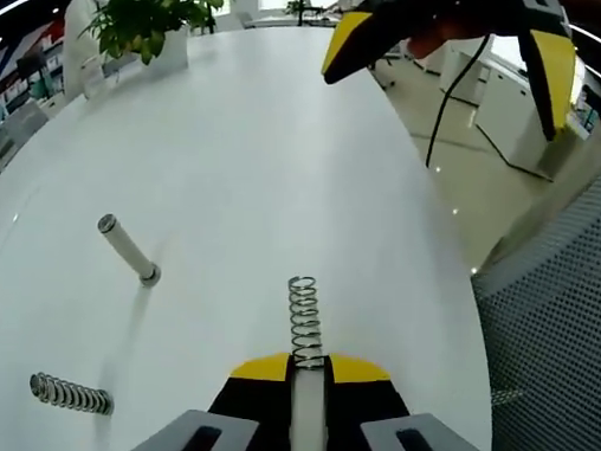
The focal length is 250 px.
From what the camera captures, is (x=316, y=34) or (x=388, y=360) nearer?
(x=388, y=360)

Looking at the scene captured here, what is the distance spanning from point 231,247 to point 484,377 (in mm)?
186

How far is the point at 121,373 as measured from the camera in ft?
0.337

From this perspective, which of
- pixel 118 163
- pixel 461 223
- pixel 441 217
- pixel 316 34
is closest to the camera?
pixel 441 217

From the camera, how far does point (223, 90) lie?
1.201 ft

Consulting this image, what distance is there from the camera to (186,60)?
547 mm

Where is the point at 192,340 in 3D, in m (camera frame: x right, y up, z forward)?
(-0.062, -0.064, 0.122)

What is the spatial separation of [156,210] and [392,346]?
0.660 feet

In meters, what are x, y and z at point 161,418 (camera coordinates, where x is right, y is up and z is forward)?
(-0.078, -0.102, 0.089)

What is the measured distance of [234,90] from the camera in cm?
36.0

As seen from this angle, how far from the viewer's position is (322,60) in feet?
1.648

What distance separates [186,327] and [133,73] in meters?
1.011

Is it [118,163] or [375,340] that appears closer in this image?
[375,340]

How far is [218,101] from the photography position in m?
0.332

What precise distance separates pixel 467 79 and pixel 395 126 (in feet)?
11.527

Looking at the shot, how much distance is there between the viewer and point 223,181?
207 millimetres

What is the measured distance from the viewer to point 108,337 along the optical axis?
116mm

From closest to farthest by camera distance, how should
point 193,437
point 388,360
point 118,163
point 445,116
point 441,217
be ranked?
1. point 193,437
2. point 388,360
3. point 441,217
4. point 118,163
5. point 445,116

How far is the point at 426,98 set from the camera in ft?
8.339

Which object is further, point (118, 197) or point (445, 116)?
point (445, 116)

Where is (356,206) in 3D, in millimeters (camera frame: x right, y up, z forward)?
(43, 15, 187)

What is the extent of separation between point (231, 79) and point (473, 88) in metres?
3.624

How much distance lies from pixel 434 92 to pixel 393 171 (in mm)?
3594
